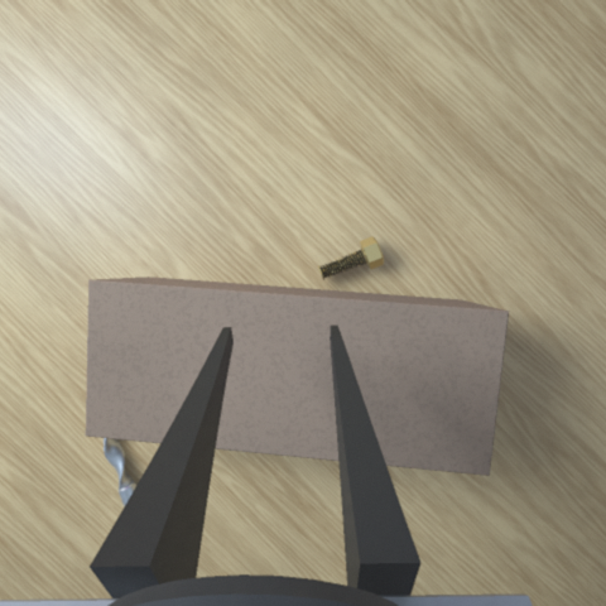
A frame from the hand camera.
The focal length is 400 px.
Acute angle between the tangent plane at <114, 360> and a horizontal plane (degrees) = 0
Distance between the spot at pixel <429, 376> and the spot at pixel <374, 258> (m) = 0.077
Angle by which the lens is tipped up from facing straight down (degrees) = 6
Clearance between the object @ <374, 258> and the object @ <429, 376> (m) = 0.006
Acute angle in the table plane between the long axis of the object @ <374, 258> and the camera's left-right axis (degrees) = 22
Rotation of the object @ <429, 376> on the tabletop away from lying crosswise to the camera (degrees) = 4
